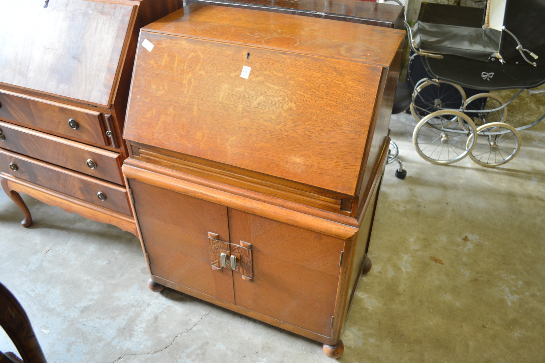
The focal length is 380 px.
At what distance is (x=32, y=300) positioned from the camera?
1836mm

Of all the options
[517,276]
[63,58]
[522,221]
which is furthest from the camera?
[522,221]

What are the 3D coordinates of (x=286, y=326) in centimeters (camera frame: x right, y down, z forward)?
(6, 60, 159)

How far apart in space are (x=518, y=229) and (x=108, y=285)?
2.35 metres

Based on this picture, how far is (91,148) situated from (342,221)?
3.60ft

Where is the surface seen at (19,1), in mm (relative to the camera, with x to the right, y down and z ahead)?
(-1068, -758, 1616)

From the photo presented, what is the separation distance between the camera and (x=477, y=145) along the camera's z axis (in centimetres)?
312

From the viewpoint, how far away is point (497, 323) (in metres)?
1.78

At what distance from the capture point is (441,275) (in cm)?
202

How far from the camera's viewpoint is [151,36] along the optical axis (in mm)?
1330

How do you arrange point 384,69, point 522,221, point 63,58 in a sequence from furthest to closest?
point 522,221
point 63,58
point 384,69

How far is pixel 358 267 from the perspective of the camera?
1.74m

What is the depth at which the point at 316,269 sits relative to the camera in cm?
134

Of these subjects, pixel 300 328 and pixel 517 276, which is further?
pixel 517 276

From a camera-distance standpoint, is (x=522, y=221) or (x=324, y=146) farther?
(x=522, y=221)

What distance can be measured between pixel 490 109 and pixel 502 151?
54 centimetres

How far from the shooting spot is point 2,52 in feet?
5.35

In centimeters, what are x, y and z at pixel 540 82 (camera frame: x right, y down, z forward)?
(173, -64, 247)

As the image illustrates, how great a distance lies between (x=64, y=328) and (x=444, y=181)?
245 cm

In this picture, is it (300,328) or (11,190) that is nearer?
(300,328)

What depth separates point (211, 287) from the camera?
5.48ft

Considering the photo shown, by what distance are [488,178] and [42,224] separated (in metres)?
2.98

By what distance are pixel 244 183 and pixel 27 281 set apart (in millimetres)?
1388
